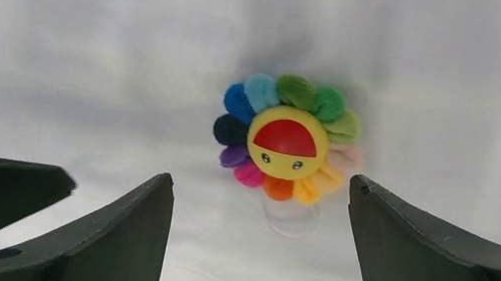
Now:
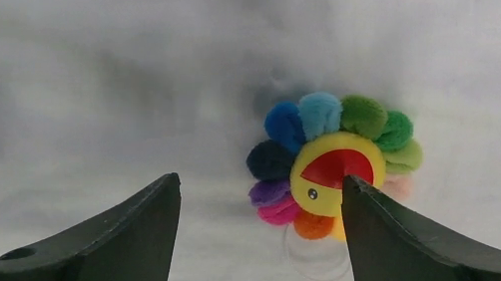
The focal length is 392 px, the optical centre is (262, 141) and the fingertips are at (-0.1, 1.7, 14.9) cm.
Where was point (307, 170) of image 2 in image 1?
[257, 138]
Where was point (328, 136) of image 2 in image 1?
[271, 109]
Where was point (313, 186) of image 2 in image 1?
[265, 151]
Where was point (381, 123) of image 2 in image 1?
[311, 97]
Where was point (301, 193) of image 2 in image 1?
[257, 157]
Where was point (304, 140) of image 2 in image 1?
[254, 113]
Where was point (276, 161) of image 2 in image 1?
[234, 131]
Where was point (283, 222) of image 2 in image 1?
[254, 185]
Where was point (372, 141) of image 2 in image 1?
[310, 113]
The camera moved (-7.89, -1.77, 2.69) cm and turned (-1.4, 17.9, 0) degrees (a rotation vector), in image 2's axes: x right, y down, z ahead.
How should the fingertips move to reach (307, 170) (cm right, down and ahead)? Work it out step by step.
Same point in image 1: (257, 138)
Lens distortion: small
Corrected for the turn = (257, 138) rotated by (1.4, -17.9, 0) degrees = (130, 128)
Disparity in x = 130 - 307 = -177 px
Pixels from centre = 130 - 262 = -132 px
Depth = (focal length * move right - pixels from centre * move ahead) / disparity = (392 * (-7.89) - (-132) * 2.69) / (-177) = (-3092.88 - (-355.08)) / (-177) = -2737.8 / (-177) = 15.5 cm
Right of the camera = (x - centre x) * depth / focal length = (307 - 262) * 15.5 / 392 = 1.8 cm
Down from the camera = (y - centre y) * depth / focal length = (170 - 141) * 15.5 / 392 = 1.1 cm
Offset = (right, down, depth) - fingertips = (1.8, 1.1, 15.5) - (-0.1, 1.7, 14.9) = (1.9, -0.6, 0.6) cm
Would the fingertips close on that exact spot? maybe
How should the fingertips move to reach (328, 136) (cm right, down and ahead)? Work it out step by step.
Same point in image 1: (271, 109)
Lens distortion: small
Corrected for the turn = (271, 109) rotated by (1.4, -17.9, 0) degrees = (145, 98)
Disparity in x = 145 - 328 = -183 px
Pixels from centre = 145 - 262 = -117 px
Depth = (focal length * move right - pixels from centre * move ahead) / disparity = (392 * (-7.89) - (-117) * 2.69) / (-183) = (-3092.88 - (-314.73)) / (-183) = -2778.15 / (-183) = 15.2 cm
Right of the camera = (x - centre x) * depth / focal length = (328 - 262) * 15.2 / 392 = 2.6 cm
Down from the camera = (y - centre y) * depth / focal length = (136 - 141) * 15.2 / 392 = -0.2 cm
Offset = (right, down, depth) - fingertips = (2.6, -0.2, 15.2) - (-0.1, 1.7, 14.9) = (2.7, -1.9, 0.3) cm
Would the fingertips close on that exact spot? no
